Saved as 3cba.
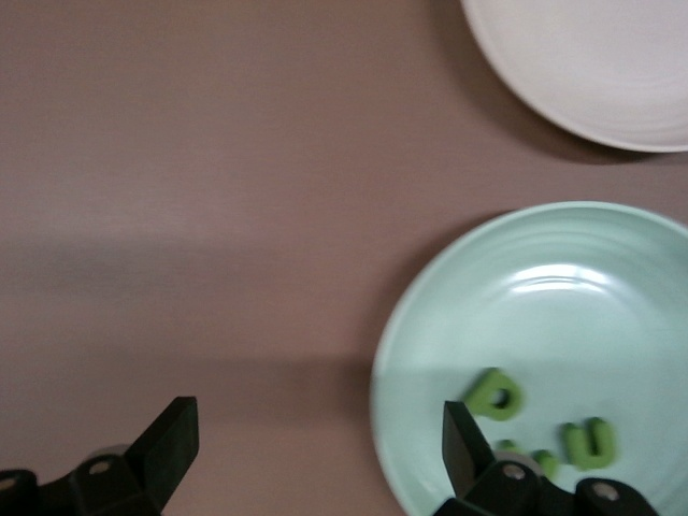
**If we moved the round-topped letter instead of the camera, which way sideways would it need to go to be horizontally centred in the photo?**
left

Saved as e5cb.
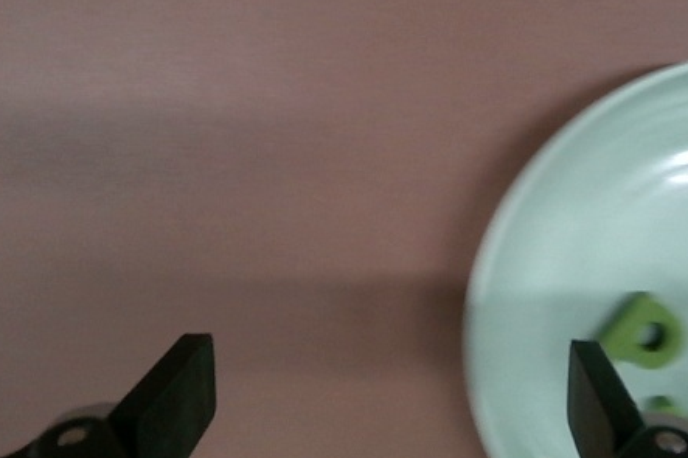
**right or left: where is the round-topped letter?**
right

